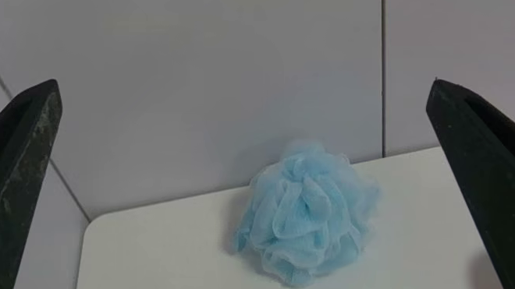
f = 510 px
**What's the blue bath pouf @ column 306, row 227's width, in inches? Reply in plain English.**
About 5 in across.

